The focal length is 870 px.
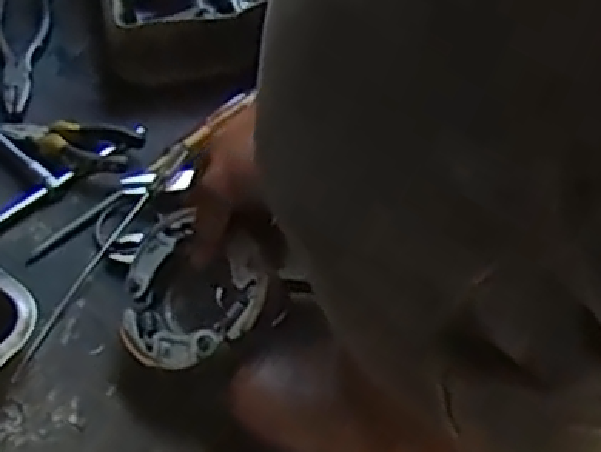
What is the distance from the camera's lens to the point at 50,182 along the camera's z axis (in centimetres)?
73.1

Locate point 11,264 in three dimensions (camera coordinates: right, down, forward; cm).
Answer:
(-23.5, 3.1, 69.3)

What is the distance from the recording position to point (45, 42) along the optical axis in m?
0.851

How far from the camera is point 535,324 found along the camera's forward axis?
17.4 centimetres

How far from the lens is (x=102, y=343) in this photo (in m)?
0.649

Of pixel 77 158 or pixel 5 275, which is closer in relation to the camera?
pixel 5 275

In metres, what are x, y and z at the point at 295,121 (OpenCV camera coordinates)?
(-0.001, -0.024, 0.204)

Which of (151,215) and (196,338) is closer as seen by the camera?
(196,338)

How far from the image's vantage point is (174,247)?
622mm

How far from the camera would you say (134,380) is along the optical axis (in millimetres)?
619

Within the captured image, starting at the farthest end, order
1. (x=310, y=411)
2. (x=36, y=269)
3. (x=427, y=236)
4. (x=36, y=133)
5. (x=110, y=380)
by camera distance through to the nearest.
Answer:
(x=36, y=133) > (x=36, y=269) > (x=110, y=380) > (x=310, y=411) > (x=427, y=236)

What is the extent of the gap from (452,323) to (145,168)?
0.574m

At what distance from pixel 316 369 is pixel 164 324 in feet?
0.383

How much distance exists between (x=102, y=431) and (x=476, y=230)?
0.491 m

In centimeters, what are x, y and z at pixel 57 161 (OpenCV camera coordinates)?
(-21.1, -5.7, 74.9)

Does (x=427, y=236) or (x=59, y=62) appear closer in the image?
(x=427, y=236)

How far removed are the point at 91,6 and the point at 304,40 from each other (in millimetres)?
732

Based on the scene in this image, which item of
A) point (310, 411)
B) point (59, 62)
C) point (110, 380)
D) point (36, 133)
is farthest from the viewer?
point (59, 62)

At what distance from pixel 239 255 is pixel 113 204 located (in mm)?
182

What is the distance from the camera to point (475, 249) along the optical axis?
16.8 centimetres

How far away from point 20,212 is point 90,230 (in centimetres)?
6.3

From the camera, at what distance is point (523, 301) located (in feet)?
0.560

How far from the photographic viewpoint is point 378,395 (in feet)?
1.826
